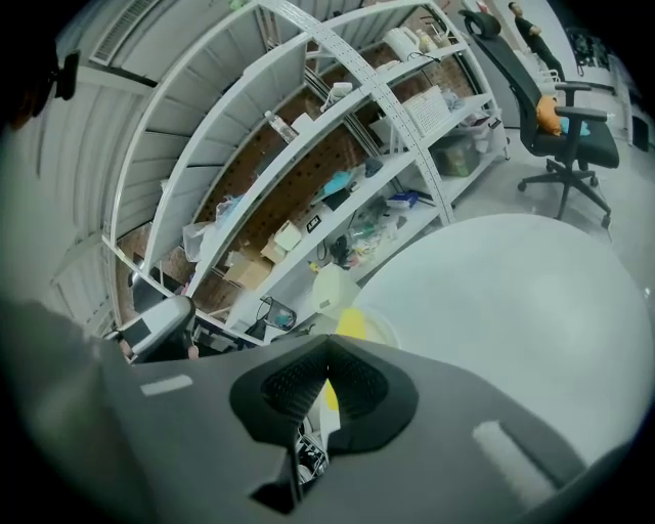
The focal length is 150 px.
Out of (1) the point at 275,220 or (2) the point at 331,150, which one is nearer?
(2) the point at 331,150

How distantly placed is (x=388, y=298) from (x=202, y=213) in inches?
67.45

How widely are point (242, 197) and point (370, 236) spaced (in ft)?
2.933

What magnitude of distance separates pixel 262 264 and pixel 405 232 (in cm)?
97.2

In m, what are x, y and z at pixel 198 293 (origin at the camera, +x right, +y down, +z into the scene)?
(-1.727, 0.451, 1.655)

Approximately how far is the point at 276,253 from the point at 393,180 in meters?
1.171

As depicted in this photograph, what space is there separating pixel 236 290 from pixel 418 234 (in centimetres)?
201.3

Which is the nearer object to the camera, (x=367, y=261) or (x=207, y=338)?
(x=367, y=261)

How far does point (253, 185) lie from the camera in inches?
26.28

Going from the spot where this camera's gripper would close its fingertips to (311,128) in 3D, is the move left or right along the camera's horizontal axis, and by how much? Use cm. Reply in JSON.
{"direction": "left", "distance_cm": 7.3}

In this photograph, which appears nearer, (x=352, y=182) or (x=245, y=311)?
(x=352, y=182)

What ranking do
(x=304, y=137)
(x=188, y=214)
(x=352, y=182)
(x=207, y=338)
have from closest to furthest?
(x=304, y=137) < (x=352, y=182) < (x=188, y=214) < (x=207, y=338)

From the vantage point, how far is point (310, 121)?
0.569m

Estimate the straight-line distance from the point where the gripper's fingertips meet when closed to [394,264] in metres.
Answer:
0.227

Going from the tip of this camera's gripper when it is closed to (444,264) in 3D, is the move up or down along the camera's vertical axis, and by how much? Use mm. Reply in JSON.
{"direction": "up", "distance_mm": 44}

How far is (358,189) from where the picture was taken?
83.4cm

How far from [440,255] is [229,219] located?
89.5 centimetres

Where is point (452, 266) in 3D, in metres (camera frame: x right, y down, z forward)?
(0.192, 0.012, 0.204)

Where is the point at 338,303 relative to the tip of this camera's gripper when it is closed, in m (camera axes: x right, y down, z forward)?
(0.051, 0.167, 0.642)

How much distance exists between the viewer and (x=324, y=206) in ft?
3.437

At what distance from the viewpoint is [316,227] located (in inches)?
36.06

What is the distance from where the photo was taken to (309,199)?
1345mm

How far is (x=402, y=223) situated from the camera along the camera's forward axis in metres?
1.011

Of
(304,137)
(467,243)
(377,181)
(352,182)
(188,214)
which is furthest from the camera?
(188,214)

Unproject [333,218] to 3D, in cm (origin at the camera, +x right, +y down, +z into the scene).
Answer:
(2.1, -22.6, 84.6)

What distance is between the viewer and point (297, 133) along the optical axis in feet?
2.136

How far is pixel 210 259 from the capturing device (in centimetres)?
81.6
